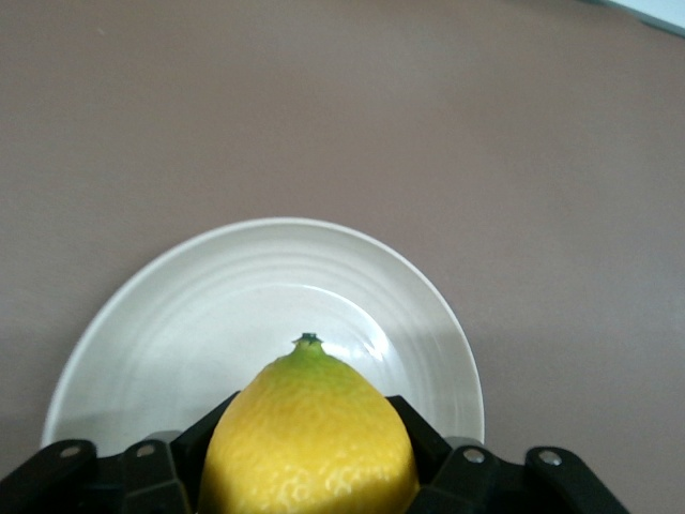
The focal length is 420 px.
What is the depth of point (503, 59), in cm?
29.8
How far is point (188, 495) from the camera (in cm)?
8.8
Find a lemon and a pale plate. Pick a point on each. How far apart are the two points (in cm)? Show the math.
Lemon: pixel (307, 441), depth ≈ 10.2 cm
Pale plate: pixel (182, 337), depth ≈ 18.9 cm
Gap in the image plane ≈ 6.6 cm
Depth gap = 18.9 − 10.2 = 8.7 cm
Straight-line distance = √(gap in the image plane² + depth gap²) = √(6.6² + 8.7²) = 10.9 cm
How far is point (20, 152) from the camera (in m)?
0.19
